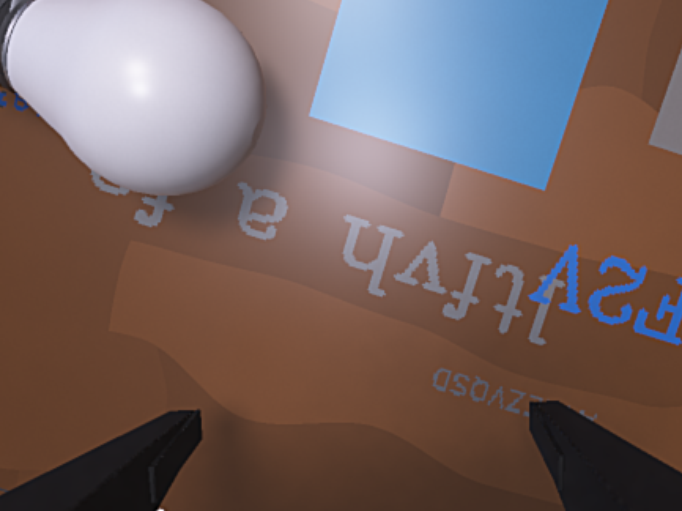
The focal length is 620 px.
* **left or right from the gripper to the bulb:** Left.
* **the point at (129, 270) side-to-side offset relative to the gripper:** 2.8 in to the left.
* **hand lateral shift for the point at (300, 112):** 0.8 in to the left.
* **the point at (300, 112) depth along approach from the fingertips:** 1.1 in.
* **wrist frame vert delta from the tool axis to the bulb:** 3.3 in up.
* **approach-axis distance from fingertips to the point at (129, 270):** 1.1 in.
